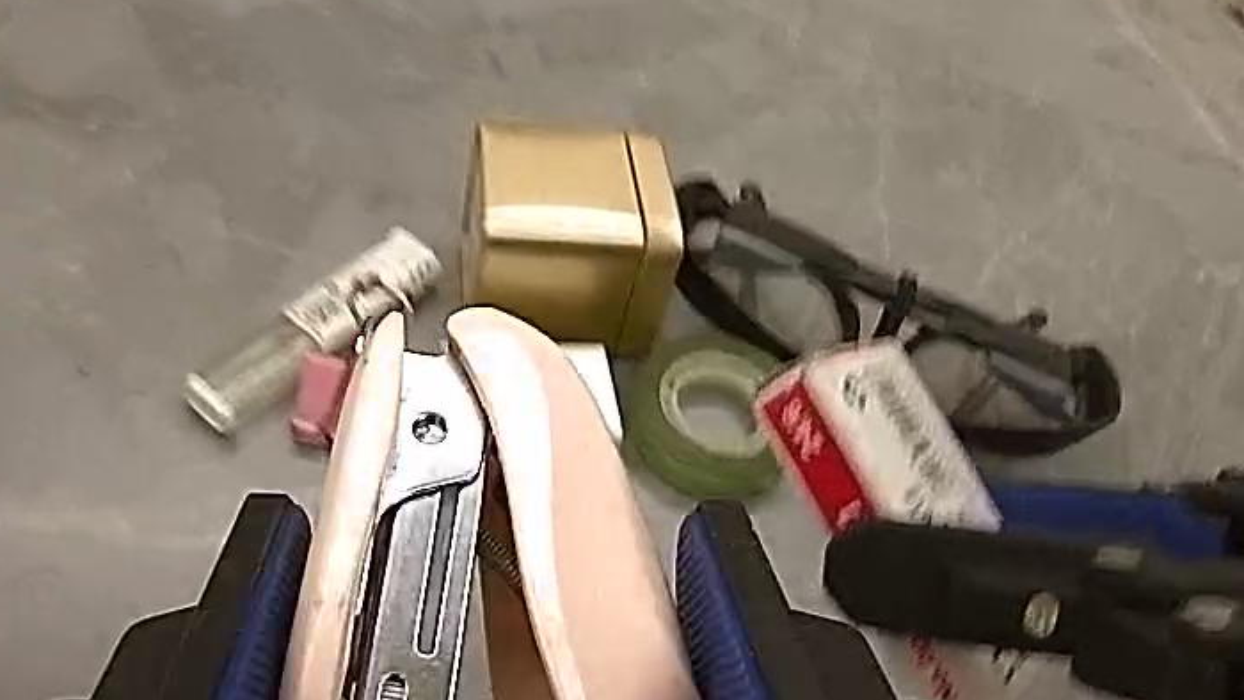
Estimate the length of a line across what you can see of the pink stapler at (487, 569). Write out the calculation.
Actual span ≈ 3.6 cm
Edge pixels: (308, 565), (664, 573)
Span in pixels = √((664 − 308)² + (573 − 565)²) = 356 px
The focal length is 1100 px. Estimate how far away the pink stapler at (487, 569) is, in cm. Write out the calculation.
Distance = focal length × actual span / span in pixels = 1100 × 3.6 / 356 = 11.1 cm
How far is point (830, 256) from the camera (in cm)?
30.4
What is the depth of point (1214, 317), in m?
0.349
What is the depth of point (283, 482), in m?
0.262
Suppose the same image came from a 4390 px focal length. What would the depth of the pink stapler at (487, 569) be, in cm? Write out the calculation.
Distance = focal length × actual span / span in pixels = 4390 × 3.6 / 356 = 44.4 cm
